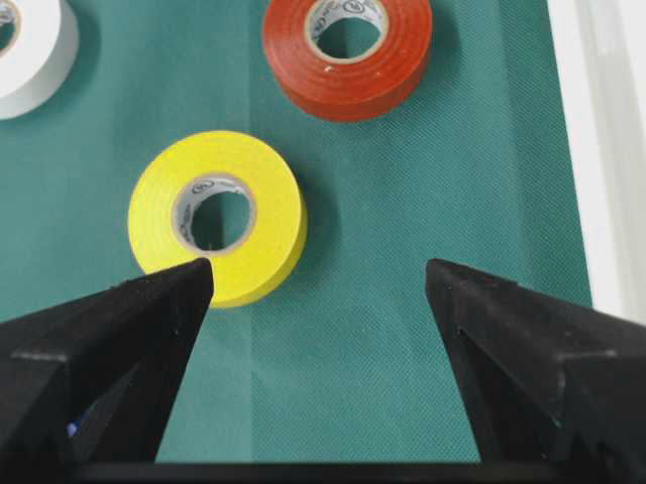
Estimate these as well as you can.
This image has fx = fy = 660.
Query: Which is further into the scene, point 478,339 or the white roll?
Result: The white roll sits farther back.
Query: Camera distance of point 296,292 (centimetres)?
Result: It's about 28.0 cm away.
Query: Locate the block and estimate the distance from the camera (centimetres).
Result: The camera can't see the block from here.
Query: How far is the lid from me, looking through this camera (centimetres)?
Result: No lid in view, so I can't say.
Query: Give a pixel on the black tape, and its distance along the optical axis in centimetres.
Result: I can't answer that: there isn't a black tape in the photo.
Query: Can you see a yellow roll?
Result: Yes
